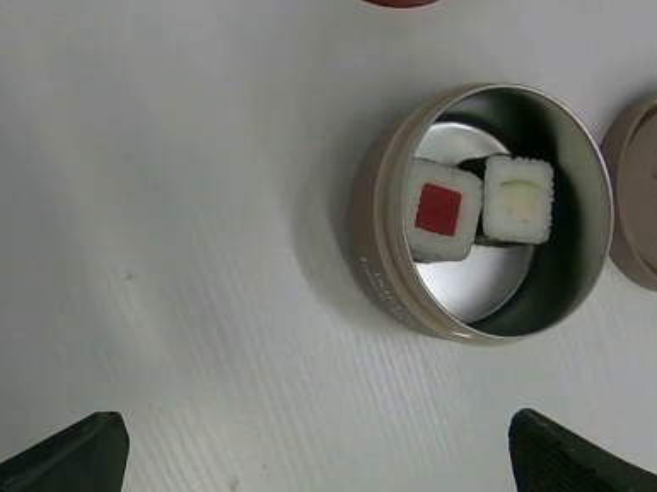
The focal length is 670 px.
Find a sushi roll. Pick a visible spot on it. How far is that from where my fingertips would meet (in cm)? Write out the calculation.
Where the fingertips would meet: pixel (311, 428), depth ≈ 14.9 cm
Sushi roll: pixel (444, 195), depth ≈ 29.7 cm
Forward = object depth - fingertip depth = 29.7 - 14.9 = 14.8 cm
Right of the fingertips ≈ 6.0 cm
Down from the fingertips ≈ -8.5 cm
Distance = √(forward² + right² + down²) = √(14.8² + 6.0² + (-8.5)²) = 18.1 cm
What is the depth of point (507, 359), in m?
0.352
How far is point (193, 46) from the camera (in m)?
0.286
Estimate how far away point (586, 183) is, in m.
0.310
